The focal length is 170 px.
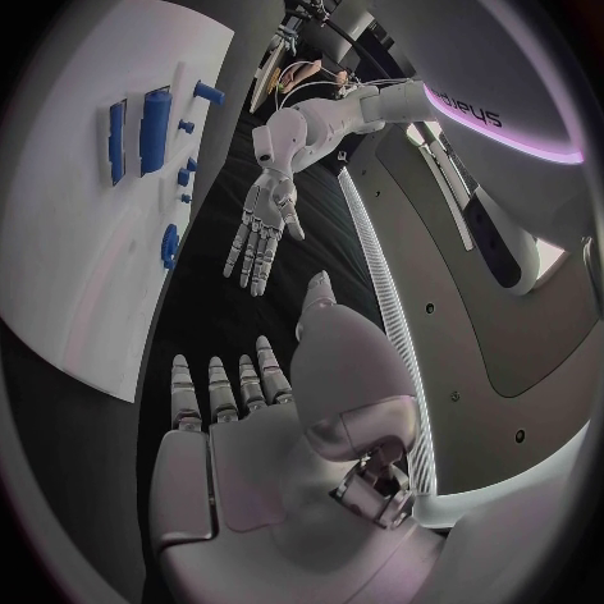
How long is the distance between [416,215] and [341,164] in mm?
1285

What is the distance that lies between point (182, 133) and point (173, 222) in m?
0.159

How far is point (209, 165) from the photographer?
421 mm

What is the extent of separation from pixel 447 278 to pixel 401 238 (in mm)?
545

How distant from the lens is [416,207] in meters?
1.393

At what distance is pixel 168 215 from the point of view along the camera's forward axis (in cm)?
24.2

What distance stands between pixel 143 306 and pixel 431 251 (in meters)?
1.840

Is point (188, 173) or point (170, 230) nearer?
point (188, 173)

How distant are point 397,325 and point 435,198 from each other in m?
1.048

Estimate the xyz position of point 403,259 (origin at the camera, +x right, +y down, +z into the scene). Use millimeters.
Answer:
(970, -326, 1455)

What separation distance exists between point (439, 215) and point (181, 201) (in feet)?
6.022

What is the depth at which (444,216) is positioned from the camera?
3.795 feet

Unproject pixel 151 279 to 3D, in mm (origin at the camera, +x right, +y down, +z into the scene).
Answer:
(-275, -33, 241)

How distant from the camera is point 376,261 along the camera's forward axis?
1.592m

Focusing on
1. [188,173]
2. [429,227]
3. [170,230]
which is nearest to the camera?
[188,173]

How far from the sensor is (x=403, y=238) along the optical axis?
1.475m

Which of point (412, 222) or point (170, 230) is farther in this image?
point (412, 222)

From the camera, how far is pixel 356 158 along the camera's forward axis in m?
2.059

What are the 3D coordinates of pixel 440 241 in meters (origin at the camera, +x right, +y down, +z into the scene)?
(1.253, -0.436, 1.222)

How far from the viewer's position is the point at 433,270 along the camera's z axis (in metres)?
1.262

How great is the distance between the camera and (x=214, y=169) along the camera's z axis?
503 millimetres

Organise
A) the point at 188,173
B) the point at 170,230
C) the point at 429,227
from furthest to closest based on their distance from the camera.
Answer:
the point at 429,227 → the point at 170,230 → the point at 188,173
